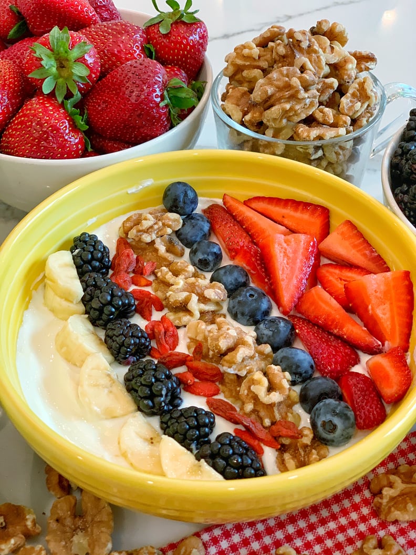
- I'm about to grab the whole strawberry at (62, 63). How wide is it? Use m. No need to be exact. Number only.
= 0.03
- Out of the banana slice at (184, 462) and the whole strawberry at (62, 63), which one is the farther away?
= whole strawberry
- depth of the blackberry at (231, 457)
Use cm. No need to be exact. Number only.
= 30
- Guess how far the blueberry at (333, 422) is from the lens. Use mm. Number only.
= 312
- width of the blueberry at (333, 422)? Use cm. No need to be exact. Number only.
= 2
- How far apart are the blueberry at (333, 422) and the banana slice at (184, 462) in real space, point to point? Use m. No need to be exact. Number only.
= 0.06
